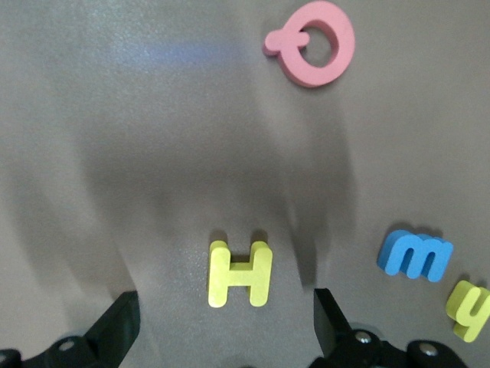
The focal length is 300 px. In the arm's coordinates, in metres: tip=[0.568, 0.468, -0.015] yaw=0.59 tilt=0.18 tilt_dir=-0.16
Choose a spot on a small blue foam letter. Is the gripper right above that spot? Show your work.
Small blue foam letter: pixel (414, 254)
Where the gripper would land: (227, 293)
Error right in the picture ≈ 0.098 m
Error up in the picture ≈ 0.024 m
Picture right, in the arm's axes = (cos(yaw), sin(yaw)) = (cos(0.59), sin(0.59)) = (0.831, 0.556)
Picture up, in the arm's axes = (-sin(yaw), cos(yaw)) = (-0.556, 0.831)
Move = error right × picture right + error up × picture up = 0.098 × (0.831, 0.556) + 0.024 × (-0.556, 0.831) = (0.068, 0.074) m
Target = tip + move = (0.568, 0.468) + (0.068, 0.074) = (0.636, 0.542) m
Length of the move = √(0.068² + 0.074²) = 0.100 m
Lined up (within 0.02 m)? 0.100 ≥ 0.02, so no
